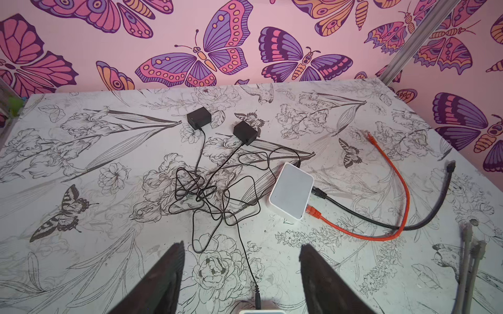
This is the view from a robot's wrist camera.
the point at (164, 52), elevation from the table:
8.4 cm.
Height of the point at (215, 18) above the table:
15.8 cm.
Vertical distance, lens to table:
33.1 cm.
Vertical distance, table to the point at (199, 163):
0.0 cm.
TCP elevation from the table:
22.6 cm.
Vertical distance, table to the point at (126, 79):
1.5 cm.
